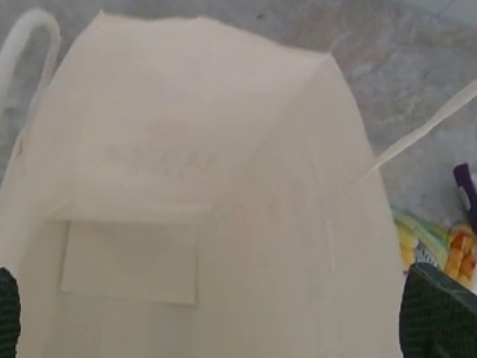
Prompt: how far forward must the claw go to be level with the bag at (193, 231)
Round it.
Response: 30 centimeters.

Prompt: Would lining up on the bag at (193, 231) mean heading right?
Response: No.

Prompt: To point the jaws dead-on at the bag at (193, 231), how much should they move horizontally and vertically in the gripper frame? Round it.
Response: Left by 1 centimeter, then down by 24 centimeters.

